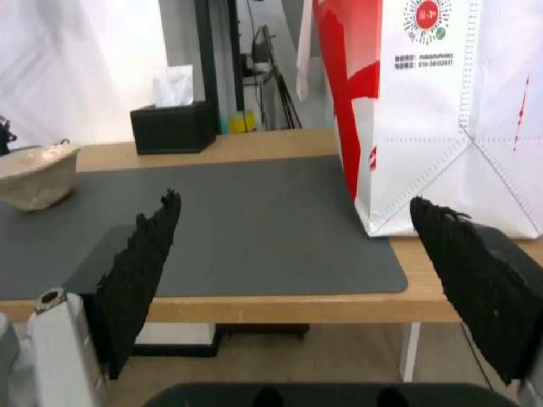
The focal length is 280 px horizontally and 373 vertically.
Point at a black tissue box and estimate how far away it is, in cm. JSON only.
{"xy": [178, 129], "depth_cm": 75.7}
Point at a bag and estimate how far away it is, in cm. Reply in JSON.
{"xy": [436, 79], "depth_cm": 30.2}
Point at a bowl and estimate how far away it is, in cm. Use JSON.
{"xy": [37, 176], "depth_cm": 48.4}
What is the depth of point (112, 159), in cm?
79.6
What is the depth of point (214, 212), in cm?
47.1
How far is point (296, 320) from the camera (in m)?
0.308
